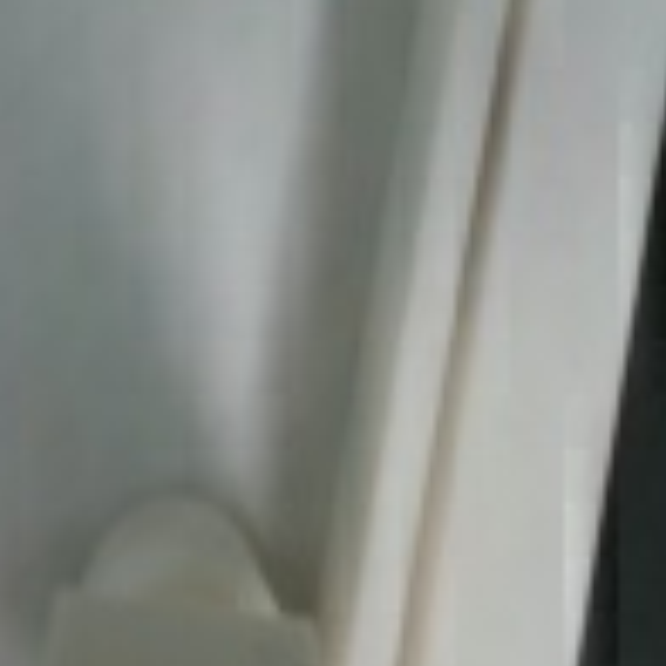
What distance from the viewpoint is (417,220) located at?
0.146 meters

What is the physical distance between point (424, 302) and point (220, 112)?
39mm

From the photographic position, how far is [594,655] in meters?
0.177

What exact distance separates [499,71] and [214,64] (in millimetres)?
44

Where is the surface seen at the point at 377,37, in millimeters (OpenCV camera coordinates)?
(7, -26, 167)

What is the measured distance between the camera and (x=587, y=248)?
0.483 feet

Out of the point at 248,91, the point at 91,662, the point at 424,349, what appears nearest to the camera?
the point at 91,662

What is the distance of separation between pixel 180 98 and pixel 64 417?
3.2 centimetres

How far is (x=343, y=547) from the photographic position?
15.6 cm

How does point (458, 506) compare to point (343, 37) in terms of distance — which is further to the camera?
point (343, 37)

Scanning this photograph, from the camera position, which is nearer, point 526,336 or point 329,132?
point 526,336

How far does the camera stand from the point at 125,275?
0.527ft

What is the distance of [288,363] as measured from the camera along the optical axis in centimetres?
16.5

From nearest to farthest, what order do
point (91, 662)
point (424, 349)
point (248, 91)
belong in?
point (91, 662), point (424, 349), point (248, 91)

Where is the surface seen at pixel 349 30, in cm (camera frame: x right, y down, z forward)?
(0.3, -2.7, 16.7)

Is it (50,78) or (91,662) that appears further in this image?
(50,78)

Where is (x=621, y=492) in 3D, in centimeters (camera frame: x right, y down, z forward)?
(4.6, 1.4, 17.8)

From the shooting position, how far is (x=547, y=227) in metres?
0.146

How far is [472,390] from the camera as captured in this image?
0.144 meters

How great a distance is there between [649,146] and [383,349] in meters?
0.039

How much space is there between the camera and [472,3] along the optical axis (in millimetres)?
144

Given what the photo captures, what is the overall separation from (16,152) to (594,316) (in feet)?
0.276

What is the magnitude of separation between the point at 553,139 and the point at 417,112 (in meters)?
0.021
